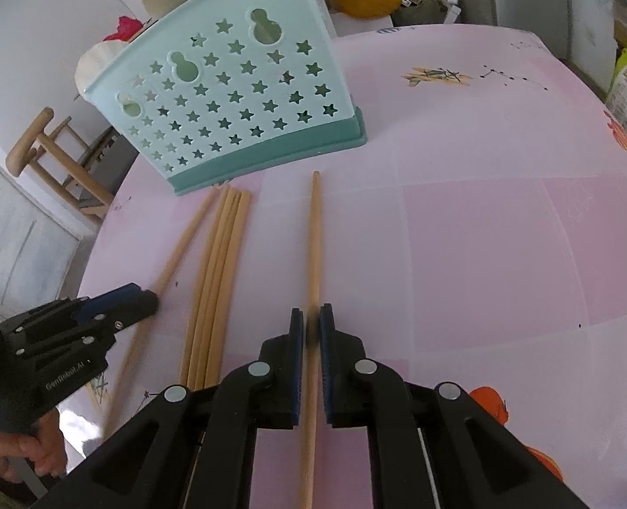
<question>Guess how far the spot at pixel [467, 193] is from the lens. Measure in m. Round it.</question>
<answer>0.14 m.</answer>
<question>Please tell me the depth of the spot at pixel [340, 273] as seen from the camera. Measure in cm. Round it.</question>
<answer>14 cm.</answer>
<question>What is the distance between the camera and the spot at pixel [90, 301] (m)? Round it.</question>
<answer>0.14 m.</answer>
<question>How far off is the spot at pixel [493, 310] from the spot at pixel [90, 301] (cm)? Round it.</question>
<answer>24 cm.</answer>
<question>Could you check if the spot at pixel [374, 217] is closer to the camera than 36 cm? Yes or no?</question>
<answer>Yes.</answer>
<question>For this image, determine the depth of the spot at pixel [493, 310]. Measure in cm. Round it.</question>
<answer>10 cm.</answer>
